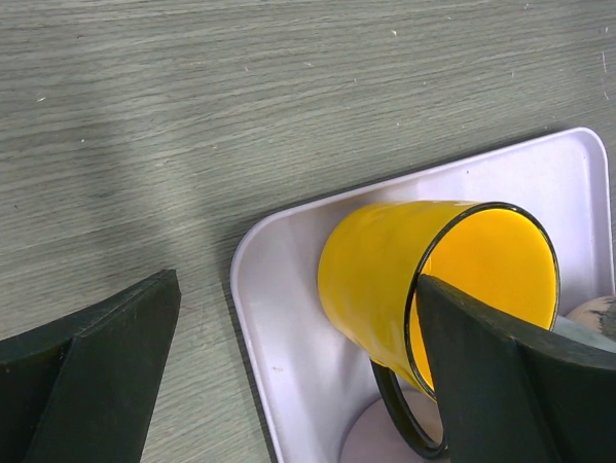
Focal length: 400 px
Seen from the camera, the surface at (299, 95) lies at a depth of 21.5 cm.
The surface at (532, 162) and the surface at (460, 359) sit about 23.8 cm from each other.
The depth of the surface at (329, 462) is 24.1 cm.
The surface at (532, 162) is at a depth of 29.4 cm.
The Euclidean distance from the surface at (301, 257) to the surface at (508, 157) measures 17.1 cm.
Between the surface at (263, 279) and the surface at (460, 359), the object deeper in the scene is the surface at (263, 279).
